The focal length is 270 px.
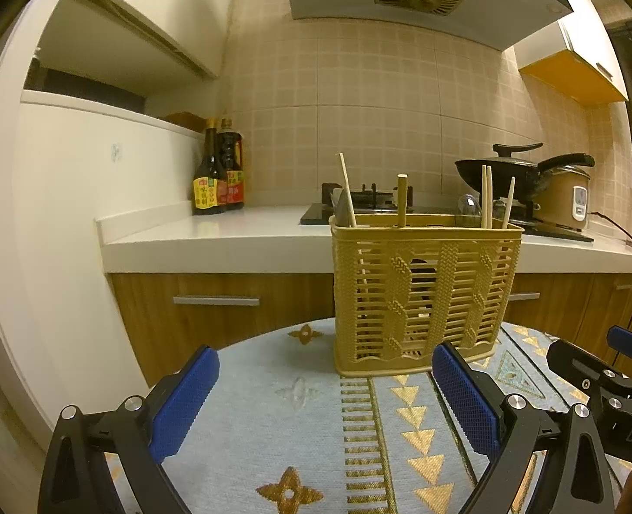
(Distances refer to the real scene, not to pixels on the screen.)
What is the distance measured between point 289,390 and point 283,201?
0.749 meters

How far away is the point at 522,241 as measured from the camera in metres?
0.333

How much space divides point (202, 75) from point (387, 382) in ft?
3.332

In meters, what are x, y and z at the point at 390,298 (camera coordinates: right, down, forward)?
(0.061, 0.034, 0.213)

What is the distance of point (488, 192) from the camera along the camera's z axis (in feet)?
0.713

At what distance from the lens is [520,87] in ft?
2.359

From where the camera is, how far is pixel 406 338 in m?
0.224

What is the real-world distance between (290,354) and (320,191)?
0.694m

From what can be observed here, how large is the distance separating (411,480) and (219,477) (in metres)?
0.133

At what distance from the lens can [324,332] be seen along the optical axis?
0.317 m

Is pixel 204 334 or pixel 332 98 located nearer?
pixel 204 334

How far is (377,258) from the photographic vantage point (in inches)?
7.97

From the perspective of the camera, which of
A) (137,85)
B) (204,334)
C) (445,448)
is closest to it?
(445,448)

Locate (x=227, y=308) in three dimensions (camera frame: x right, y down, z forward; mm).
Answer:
(-131, 74, 376)

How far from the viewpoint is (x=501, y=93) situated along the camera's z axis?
0.741 m

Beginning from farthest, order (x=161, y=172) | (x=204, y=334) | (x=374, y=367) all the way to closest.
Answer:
(x=161, y=172) → (x=204, y=334) → (x=374, y=367)

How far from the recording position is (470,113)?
0.783 metres

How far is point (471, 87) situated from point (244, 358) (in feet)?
3.717

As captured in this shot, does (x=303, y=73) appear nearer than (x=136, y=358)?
No

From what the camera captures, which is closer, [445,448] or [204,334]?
[445,448]

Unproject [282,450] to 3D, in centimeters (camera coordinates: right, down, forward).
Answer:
(-2.6, 14.2, 15.9)

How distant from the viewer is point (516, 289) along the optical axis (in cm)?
35.0

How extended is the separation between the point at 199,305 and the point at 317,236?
210 mm
